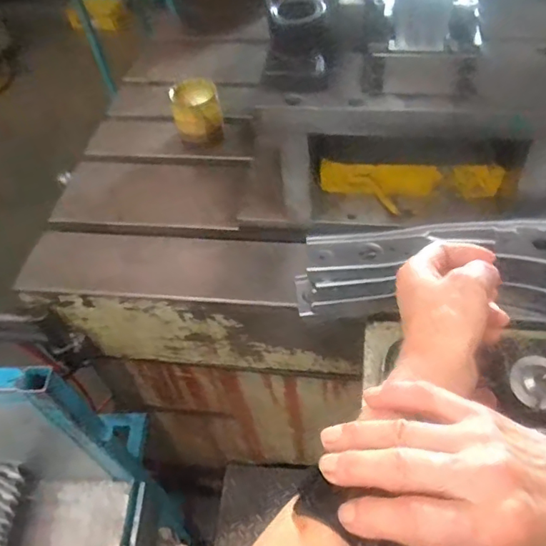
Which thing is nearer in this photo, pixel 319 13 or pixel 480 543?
pixel 480 543

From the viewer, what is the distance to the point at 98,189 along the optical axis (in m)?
0.92

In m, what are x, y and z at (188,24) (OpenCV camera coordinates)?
(-0.209, -0.618, 1.340)

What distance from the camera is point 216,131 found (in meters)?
0.95

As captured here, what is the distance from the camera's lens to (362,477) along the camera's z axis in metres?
0.26

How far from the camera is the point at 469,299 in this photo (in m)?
0.32

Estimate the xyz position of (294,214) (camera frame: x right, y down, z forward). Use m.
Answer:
(0.032, -0.086, 0.782)

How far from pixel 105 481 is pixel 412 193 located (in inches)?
31.45

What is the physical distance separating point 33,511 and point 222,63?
3.287 ft

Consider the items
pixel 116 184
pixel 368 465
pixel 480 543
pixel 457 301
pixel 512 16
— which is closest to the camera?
pixel 480 543

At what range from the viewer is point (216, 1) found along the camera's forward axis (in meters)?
1.26

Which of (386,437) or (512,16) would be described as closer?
(386,437)

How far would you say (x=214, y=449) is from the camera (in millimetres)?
1325

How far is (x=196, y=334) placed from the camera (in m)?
0.84

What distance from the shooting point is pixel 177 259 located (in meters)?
0.78

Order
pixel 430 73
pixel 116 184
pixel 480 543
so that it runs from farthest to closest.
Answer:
pixel 116 184 → pixel 430 73 → pixel 480 543

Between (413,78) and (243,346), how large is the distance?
46.8cm

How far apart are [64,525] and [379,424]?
0.92m

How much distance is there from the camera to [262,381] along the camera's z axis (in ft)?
3.23

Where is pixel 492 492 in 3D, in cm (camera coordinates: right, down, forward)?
(10.0, 10.0, 23.3)

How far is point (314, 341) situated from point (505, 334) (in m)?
0.28

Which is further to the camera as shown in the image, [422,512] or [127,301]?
[127,301]

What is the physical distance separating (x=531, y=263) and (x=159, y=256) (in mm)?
503
